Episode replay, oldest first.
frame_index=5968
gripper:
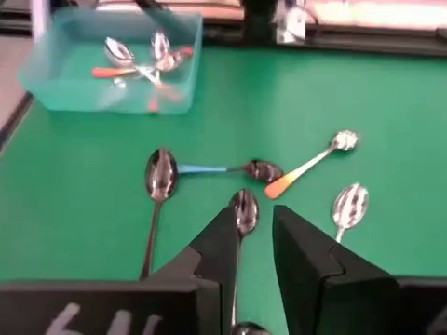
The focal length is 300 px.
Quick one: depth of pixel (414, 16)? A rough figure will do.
585 mm

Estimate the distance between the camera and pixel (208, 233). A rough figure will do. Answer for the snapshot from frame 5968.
81 mm

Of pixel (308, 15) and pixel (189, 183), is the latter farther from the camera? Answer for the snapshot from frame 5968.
nope

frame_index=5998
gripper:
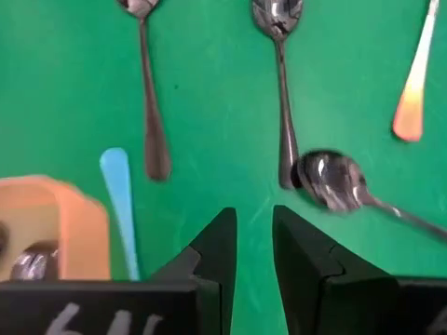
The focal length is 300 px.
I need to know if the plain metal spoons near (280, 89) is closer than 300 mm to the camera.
yep

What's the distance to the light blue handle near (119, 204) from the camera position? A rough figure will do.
224 mm

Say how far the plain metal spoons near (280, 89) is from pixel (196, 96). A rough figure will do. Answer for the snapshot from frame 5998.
65 mm

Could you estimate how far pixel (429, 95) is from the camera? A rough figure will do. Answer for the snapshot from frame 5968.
484 mm

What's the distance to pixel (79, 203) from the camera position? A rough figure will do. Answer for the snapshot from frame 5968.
388 mm

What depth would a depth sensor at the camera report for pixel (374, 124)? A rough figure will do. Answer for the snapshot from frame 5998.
220 mm

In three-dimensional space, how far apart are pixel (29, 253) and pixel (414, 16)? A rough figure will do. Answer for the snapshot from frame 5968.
757 mm

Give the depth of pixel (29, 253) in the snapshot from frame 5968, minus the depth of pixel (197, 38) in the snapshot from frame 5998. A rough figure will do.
111 mm

